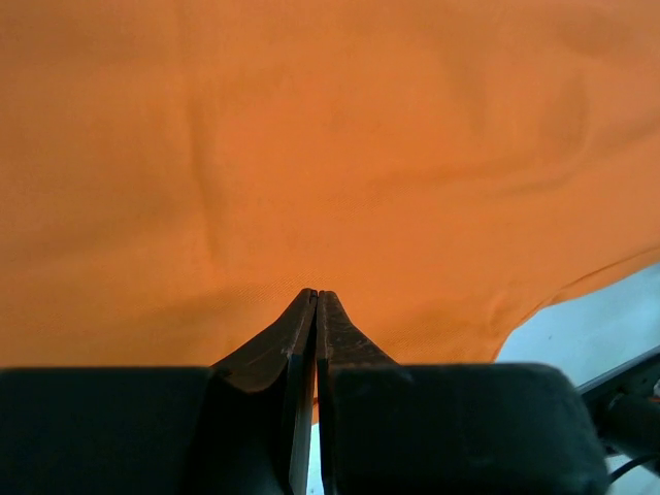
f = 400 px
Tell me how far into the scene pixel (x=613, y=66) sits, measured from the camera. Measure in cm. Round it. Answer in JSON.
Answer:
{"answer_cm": 30}
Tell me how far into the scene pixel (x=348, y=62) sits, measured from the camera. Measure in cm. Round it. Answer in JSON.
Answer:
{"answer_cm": 21}
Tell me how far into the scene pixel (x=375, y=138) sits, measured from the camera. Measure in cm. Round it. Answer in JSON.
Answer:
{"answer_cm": 23}
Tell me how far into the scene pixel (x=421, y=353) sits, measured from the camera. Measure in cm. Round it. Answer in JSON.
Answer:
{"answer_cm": 29}
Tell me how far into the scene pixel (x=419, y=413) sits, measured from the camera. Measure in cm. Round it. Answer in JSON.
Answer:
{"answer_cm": 3}
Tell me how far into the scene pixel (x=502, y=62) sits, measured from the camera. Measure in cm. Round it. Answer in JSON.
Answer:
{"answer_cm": 26}
